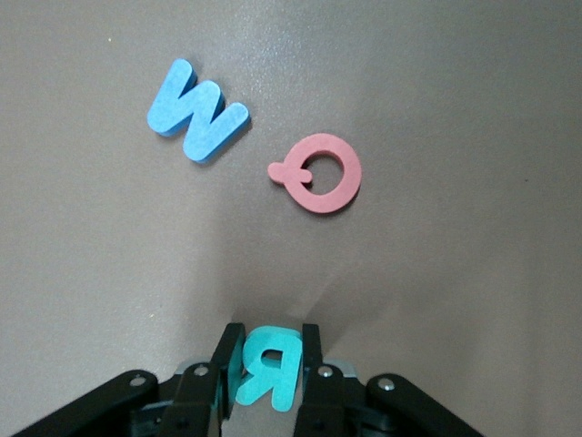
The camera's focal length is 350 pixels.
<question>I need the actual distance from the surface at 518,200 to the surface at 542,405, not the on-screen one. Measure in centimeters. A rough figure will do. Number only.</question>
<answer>9</answer>
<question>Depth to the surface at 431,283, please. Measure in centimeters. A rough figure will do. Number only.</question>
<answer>15</answer>
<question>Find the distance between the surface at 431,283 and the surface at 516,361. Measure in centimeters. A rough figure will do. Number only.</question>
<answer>5</answer>
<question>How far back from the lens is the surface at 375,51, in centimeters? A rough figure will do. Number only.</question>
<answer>15</answer>
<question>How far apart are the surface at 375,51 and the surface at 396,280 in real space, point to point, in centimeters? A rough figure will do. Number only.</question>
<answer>10</answer>
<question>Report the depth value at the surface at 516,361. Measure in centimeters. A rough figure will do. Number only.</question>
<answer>15</answer>
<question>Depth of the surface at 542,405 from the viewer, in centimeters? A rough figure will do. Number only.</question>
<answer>16</answer>
